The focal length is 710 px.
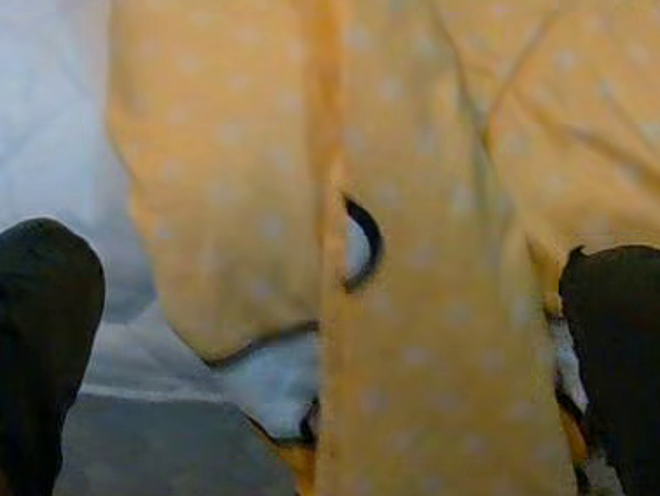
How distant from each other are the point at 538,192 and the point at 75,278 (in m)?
0.260

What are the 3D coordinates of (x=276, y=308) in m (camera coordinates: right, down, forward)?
(-0.024, 0.026, 0.313)

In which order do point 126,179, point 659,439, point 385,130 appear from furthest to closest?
point 126,179 → point 385,130 → point 659,439

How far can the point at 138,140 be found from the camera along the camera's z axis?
0.327 metres

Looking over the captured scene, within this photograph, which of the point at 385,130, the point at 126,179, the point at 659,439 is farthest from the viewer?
the point at 126,179

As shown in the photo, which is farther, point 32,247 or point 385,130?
point 385,130

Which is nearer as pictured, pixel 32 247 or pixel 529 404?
pixel 32 247

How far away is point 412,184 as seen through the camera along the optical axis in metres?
0.293

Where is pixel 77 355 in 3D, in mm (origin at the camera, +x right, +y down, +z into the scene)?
(-32, 14, 89)

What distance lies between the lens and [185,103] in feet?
1.051

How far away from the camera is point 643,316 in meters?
0.088

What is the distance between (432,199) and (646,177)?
9.7 cm

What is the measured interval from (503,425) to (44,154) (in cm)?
27.0

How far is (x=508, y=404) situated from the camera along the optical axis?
318 millimetres

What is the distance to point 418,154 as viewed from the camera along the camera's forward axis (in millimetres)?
293

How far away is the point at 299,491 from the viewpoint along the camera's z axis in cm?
37.0

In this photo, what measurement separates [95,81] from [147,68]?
7.8cm

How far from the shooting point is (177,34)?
1.101 feet

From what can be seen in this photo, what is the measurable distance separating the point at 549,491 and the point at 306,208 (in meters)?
0.172

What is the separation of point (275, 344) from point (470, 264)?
0.092 metres

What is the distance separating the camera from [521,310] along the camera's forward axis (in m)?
0.311

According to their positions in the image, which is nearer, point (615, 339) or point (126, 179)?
point (615, 339)

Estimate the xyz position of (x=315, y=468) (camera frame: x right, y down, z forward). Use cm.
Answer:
(-0.8, 10.4, 34.5)
